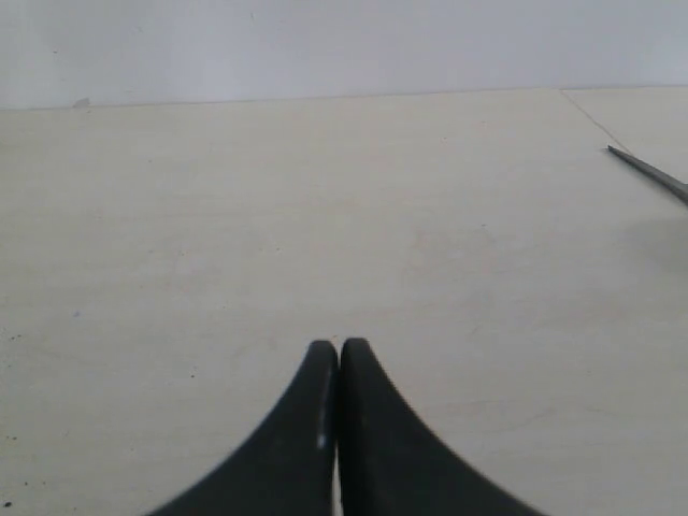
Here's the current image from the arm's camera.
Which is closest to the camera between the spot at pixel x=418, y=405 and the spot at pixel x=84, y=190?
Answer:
the spot at pixel x=418, y=405
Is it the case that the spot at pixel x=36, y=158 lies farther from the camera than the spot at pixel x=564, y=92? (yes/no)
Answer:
no
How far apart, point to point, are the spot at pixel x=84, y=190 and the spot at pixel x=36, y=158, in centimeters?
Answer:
9.3 cm
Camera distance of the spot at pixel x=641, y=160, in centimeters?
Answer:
51.1 cm
